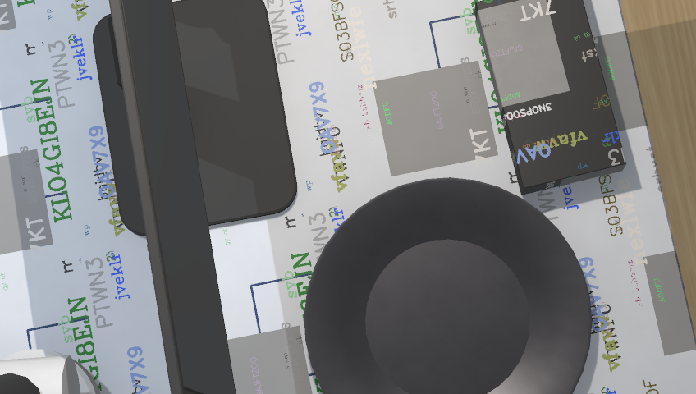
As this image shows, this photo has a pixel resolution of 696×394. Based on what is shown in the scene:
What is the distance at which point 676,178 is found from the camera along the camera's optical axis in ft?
7.986

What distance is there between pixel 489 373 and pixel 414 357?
7.1 centimetres

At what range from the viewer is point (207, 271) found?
60.50 inches

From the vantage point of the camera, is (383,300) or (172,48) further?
(383,300)

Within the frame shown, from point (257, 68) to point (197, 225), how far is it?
0.249 meters

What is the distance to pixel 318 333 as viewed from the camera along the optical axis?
1673mm

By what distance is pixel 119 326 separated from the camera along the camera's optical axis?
5.578 ft

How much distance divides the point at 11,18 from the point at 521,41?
49.3 centimetres

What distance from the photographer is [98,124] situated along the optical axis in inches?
68.15

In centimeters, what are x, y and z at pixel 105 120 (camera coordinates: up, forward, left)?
(7.3, 172.3, 23.1)

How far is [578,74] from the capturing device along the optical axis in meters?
1.675

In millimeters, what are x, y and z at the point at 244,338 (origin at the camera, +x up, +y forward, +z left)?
(-133, 1693, 97)

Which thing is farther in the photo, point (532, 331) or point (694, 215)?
point (694, 215)

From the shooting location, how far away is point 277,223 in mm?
1708

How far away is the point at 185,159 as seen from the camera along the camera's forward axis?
152.0cm

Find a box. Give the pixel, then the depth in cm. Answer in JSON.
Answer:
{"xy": [549, 91], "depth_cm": 167.4}

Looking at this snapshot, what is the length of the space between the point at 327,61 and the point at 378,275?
0.212 meters

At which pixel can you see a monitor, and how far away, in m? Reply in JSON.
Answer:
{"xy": [168, 159], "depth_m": 1.399}
